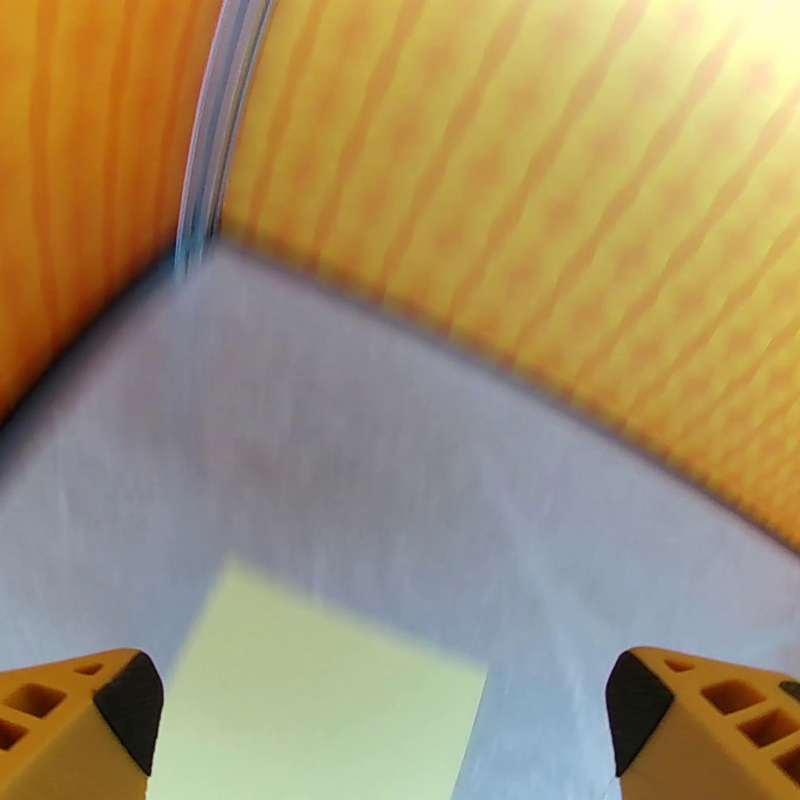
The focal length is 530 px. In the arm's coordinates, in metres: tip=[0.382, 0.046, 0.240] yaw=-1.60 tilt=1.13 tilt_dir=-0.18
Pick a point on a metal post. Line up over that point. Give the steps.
Metal post: pixel (215, 117)
Where the gripper would land: (226, 718)
Gap right in the picture ≈ -0.094 m
Gap up in the picture ≈ 0.427 m
Picture right, in the arm's axes = (cos(yaw), sin(yaw)) = (cos(-1.60), sin(-1.60)) = (-0.029, -1.000)
Picture up, in the arm's axes = (-sin(yaw), cos(yaw)) = (1.000, -0.029)
Move = gap right × picture right + gap up × picture up = -0.094 × (-0.029, -1.000) + 0.427 × (1.000, -0.029) = (0.430, 0.082) m
Target = tip + move = (0.382, 0.046) + (0.430, 0.082) = (0.812, 0.128) m
Distance to move = √(0.430² + 0.082²) = 0.438 m
Already lined up (within 0.02 m)? 0.438 ≥ 0.02, so no
